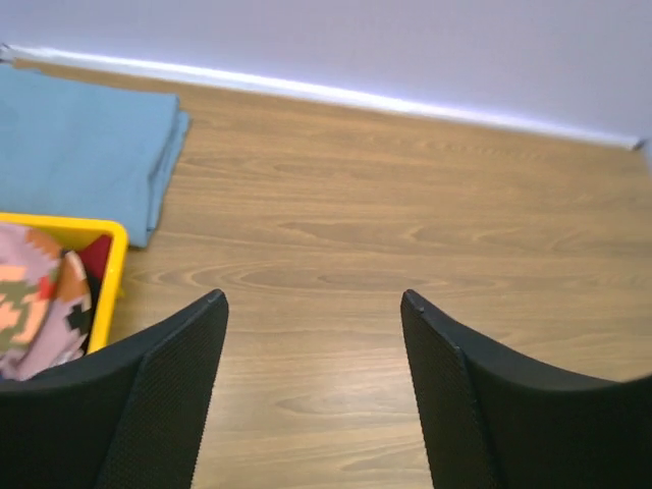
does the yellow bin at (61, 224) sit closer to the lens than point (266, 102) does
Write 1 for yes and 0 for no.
1

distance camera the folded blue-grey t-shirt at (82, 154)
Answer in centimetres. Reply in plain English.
It's roughly 47.1 centimeters from the lens.

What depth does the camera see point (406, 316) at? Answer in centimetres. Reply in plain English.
Somewhere near 13.8 centimeters.

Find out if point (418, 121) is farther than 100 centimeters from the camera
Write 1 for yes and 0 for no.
0

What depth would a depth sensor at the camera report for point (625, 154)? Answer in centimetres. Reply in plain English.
Approximately 78.1 centimeters.

